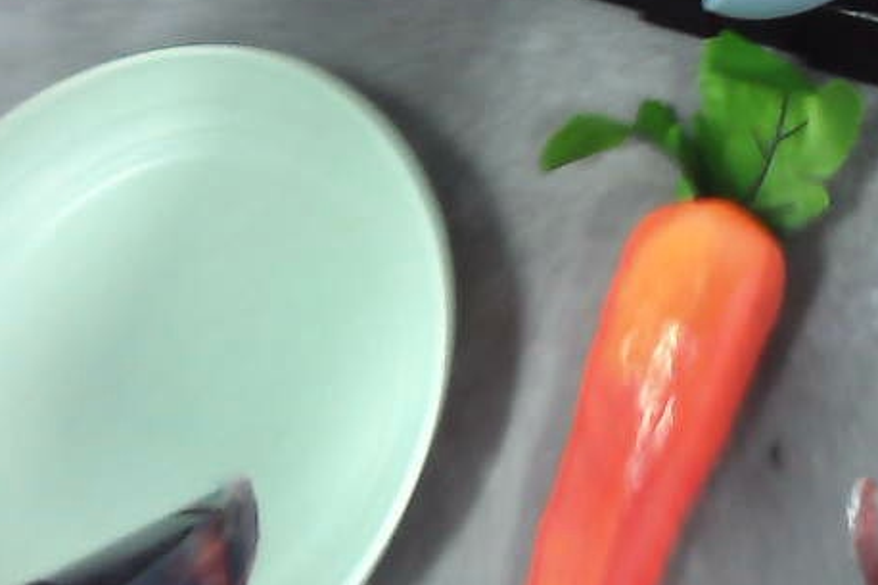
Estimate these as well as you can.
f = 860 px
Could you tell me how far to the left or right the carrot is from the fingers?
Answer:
right by 0.021m
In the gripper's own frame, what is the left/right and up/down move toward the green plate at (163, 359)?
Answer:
left by 0.121m / down by 0.030m
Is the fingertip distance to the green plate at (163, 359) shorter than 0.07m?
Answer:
no
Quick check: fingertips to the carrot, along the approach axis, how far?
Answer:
0.061m
